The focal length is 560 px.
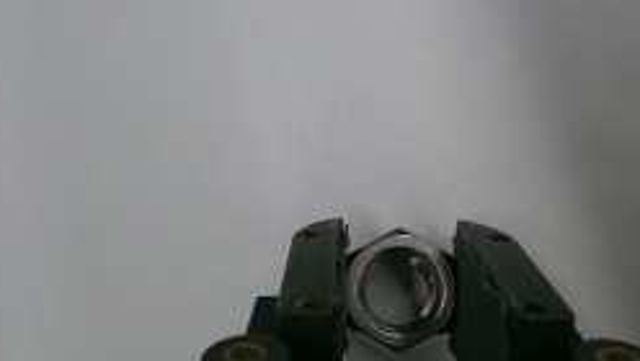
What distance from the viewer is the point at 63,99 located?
5.32 inches

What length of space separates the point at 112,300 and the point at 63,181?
30mm

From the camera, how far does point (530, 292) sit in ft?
0.235

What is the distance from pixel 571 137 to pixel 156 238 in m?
0.091

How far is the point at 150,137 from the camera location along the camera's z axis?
13.0cm

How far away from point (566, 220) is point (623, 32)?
1.72 inches

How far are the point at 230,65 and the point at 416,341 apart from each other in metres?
0.076

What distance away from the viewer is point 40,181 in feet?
0.429

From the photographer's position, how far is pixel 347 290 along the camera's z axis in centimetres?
8.9

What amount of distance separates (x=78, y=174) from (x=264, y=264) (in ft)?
0.159

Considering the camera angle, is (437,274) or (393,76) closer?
(437,274)

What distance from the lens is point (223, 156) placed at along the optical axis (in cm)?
12.6

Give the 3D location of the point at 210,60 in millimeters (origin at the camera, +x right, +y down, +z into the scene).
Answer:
(-25, -27, 133)

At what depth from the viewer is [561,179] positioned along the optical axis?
11.5cm

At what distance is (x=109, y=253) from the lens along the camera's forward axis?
0.407 feet

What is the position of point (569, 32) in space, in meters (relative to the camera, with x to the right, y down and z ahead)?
(0.054, -0.032, 0.122)

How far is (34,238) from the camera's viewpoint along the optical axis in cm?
12.7

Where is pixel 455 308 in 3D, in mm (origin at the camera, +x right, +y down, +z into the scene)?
(22, 21, 89)

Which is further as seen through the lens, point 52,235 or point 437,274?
point 52,235

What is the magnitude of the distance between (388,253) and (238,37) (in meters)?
0.067

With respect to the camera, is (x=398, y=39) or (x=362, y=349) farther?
(x=398, y=39)
